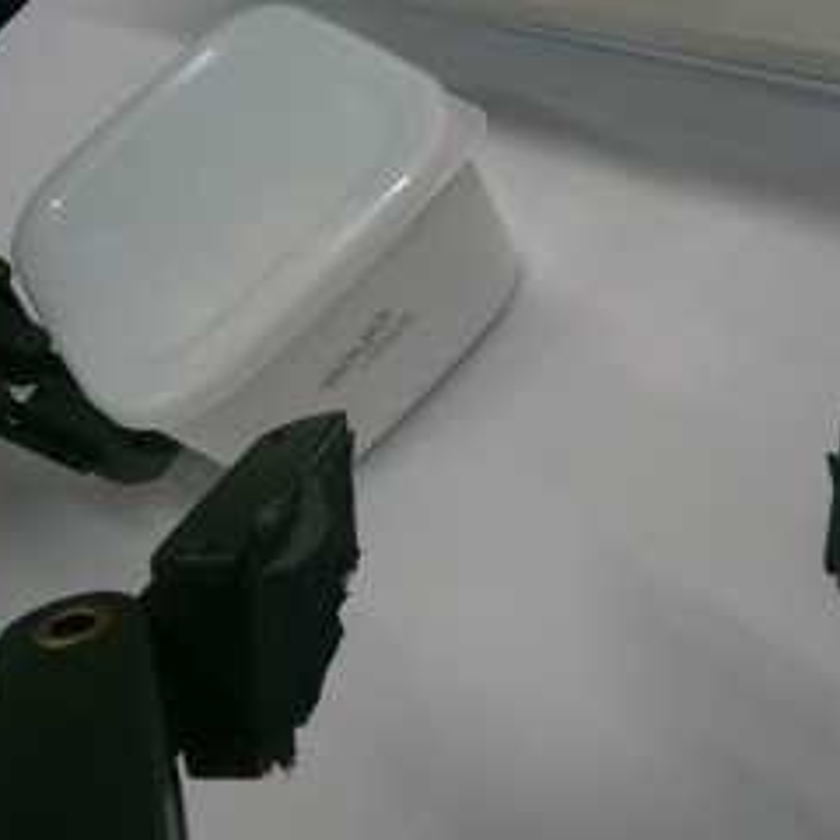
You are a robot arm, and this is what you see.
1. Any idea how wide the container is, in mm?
Around 108 mm, I'd say.
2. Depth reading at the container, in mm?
The depth is 176 mm.
